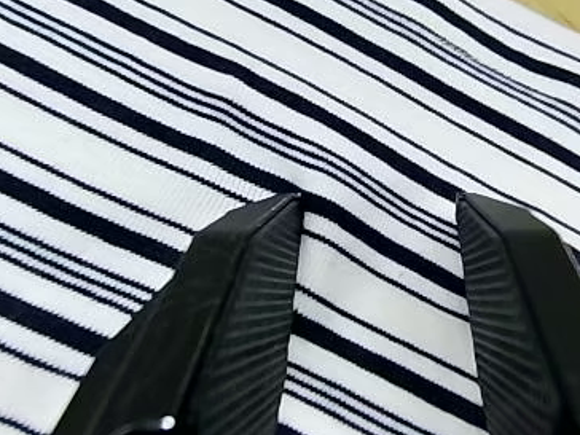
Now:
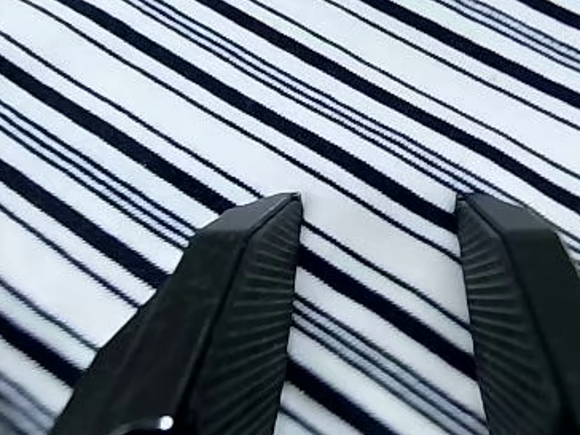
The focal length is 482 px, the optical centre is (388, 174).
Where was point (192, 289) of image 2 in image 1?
on the gripper
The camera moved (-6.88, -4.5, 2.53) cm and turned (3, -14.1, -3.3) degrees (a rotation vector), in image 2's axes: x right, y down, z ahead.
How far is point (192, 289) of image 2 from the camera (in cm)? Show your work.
Same point in image 1: it moves with the camera, so can't triangulate
Depth by eye ~ 6.3 cm
